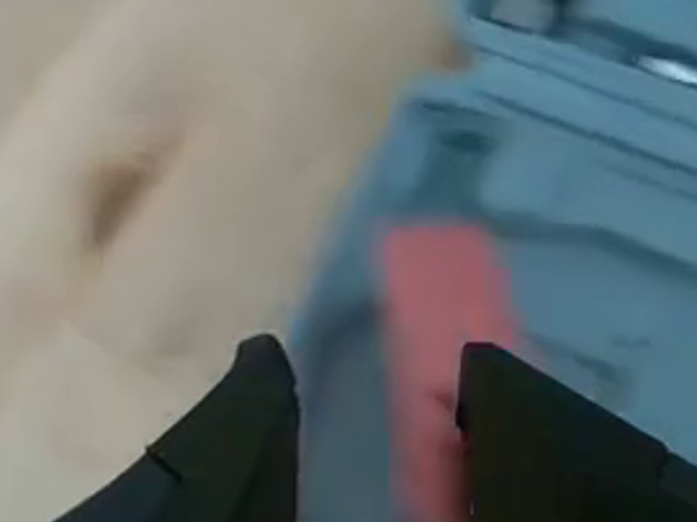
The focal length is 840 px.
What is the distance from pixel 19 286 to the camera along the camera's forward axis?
213 millimetres

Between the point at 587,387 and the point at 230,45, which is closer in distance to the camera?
the point at 587,387

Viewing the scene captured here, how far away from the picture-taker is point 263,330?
211mm

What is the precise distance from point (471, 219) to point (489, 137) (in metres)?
0.021

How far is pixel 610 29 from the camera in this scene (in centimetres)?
21.3

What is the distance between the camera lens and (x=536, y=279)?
8.10 inches

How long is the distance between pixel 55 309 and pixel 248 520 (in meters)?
0.160

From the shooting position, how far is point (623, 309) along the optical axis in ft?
0.668

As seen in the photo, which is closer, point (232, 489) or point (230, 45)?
point (232, 489)

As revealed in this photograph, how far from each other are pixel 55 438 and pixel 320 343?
0.069m

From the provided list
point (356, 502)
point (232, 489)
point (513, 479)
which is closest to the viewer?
point (232, 489)

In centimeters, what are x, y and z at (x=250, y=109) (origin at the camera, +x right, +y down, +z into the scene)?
(-2.7, -4.2, 23.1)

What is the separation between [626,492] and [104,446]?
0.516ft

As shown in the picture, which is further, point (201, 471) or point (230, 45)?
point (230, 45)

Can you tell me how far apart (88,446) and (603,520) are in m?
0.158

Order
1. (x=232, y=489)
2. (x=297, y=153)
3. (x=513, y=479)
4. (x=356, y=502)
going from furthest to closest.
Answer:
(x=297, y=153)
(x=356, y=502)
(x=513, y=479)
(x=232, y=489)

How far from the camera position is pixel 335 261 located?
0.202 m

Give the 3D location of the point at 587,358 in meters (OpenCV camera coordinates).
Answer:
(0.056, 0.023, 0.200)

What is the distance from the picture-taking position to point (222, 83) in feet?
0.768

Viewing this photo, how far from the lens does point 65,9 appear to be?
242 mm

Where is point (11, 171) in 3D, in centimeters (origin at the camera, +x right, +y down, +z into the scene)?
(-9.3, -2.5, 22.5)

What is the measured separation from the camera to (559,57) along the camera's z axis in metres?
0.203

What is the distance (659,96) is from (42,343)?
0.534 feet
